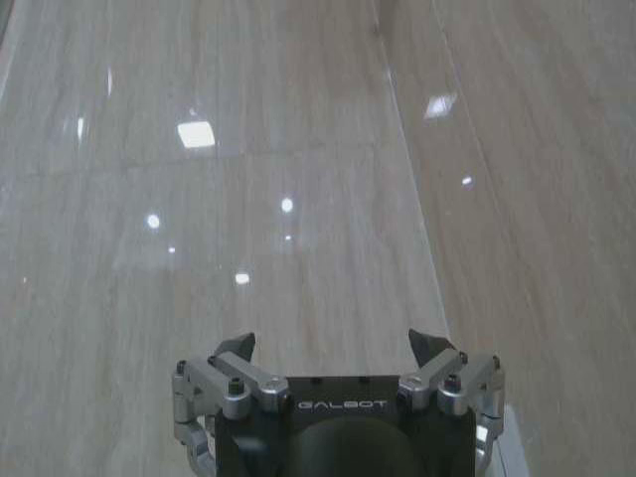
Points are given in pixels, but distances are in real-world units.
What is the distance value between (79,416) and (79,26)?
760 mm

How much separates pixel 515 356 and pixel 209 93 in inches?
30.95

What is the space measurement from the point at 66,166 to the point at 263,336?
0.558 metres

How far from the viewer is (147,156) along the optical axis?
2.457 ft

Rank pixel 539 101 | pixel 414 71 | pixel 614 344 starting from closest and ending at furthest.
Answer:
pixel 614 344
pixel 539 101
pixel 414 71

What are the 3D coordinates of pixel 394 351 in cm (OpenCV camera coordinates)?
(14.1, 15.6, 64.1)

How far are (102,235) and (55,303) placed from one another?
0.442 feet

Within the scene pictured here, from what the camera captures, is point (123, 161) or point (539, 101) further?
point (123, 161)

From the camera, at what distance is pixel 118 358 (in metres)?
0.608

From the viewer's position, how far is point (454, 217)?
2.022ft

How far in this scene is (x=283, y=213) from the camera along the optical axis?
0.741 meters

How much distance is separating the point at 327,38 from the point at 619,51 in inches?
28.26

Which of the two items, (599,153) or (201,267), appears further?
(201,267)

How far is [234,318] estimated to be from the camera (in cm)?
65.0

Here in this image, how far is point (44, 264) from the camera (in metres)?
0.667

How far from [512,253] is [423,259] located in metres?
0.249

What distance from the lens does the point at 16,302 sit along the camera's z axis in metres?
0.635

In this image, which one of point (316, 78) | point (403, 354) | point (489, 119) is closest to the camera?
point (489, 119)

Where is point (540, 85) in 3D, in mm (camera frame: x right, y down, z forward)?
(269, -150, 393)

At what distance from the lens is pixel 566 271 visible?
14.85 inches

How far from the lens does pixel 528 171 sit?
0.425 meters

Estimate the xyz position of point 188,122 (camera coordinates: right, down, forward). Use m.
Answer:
(-0.334, -0.231, 0.785)
